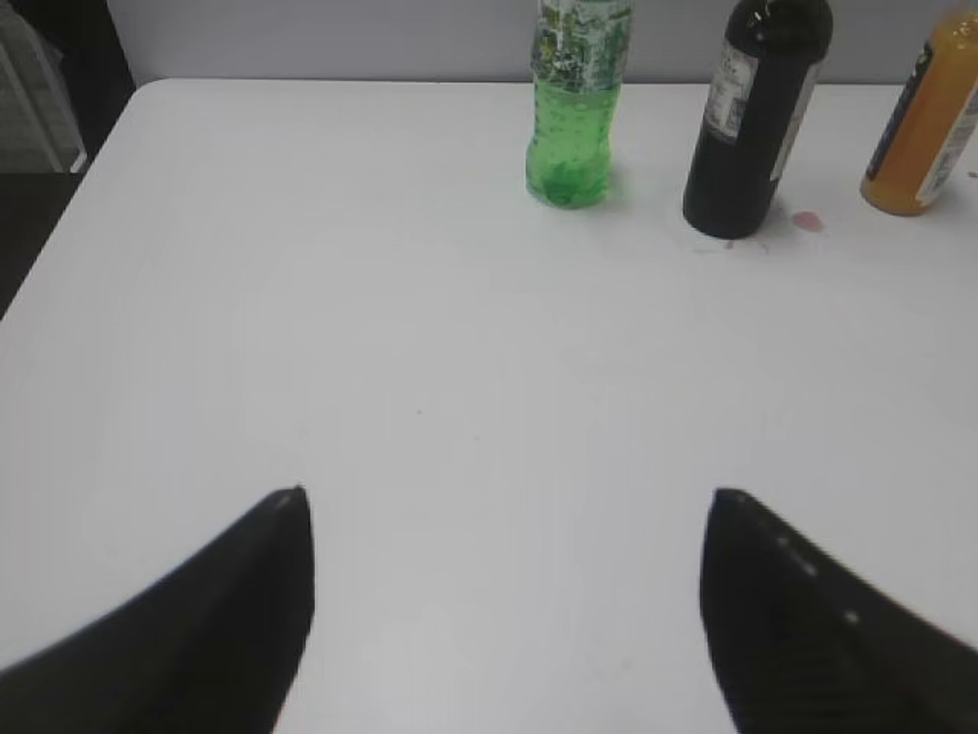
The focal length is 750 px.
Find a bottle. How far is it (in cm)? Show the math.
Pixel: (775, 45)
Opposite edges: (709, 98), (799, 128)
Apparent size = sqrt((799 - 709)^2 + (128 - 98)^2) = 95 px
Actual size ≈ 5.8 cm
Depth = focal length * actual size / apparent size = 750 * 5.8 / 95 = 45.8 cm
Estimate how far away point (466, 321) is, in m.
0.471
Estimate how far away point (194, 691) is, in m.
0.077
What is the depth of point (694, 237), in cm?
53.2
